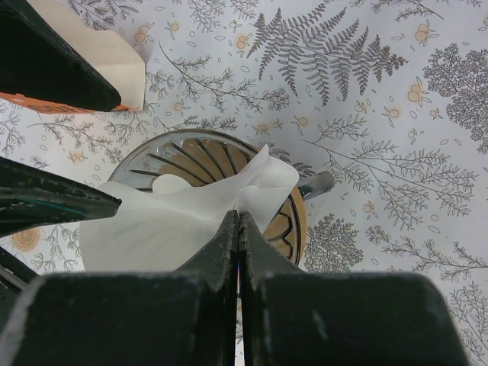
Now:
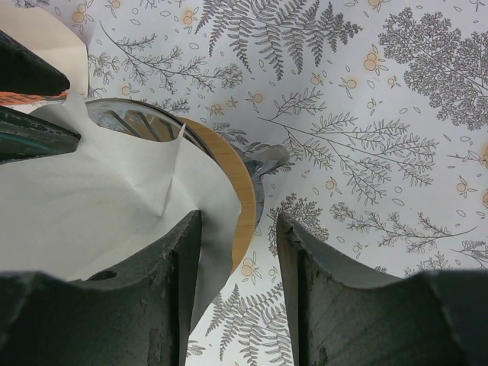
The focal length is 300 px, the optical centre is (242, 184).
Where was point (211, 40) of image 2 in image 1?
[262, 64]
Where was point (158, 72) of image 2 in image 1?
[210, 91]
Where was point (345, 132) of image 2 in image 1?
[385, 158]
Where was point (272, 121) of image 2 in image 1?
[315, 144]
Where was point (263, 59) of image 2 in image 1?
[310, 85]
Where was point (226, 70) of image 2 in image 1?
[273, 93]
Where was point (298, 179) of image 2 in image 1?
[337, 201]
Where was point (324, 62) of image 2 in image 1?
[368, 91]
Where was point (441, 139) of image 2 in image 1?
[481, 172]
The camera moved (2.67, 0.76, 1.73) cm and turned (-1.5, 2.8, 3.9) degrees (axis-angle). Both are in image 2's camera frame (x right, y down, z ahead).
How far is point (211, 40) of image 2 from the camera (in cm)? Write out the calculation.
In image 1: (262, 64)
Lens distortion: small
Corrected for the turn = (262, 64) rotated by (1.5, -2.8, -3.9) degrees = (239, 54)
Parallax in x = 239 - 211 = 28 px
Pixels from centre = 239 - 242 = -3 px
Depth = (focal length · move right - pixels from centre · move ahead) / parallax = (300 · 2.67 - (-3) · 1.73) / 28 = (801 - (-5.19)) / 28 = 806.19 / 28 = 28.8 cm
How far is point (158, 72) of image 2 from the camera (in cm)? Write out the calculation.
In image 1: (210, 91)
Lens distortion: small
Corrected for the turn = (210, 91) rotated by (1.5, -2.8, -3.9) degrees = (188, 85)
Parallax in x = 188 - 158 = 30 px
Pixels from centre = 188 - 242 = -54 px
Depth = (focal length · move right - pixels from centre · move ahead) / parallax = (300 · 2.67 - (-54) · 1.73) / 30 = (801 - (-93.42)) / 30 = 894.42 / 30 = 29.8 cm
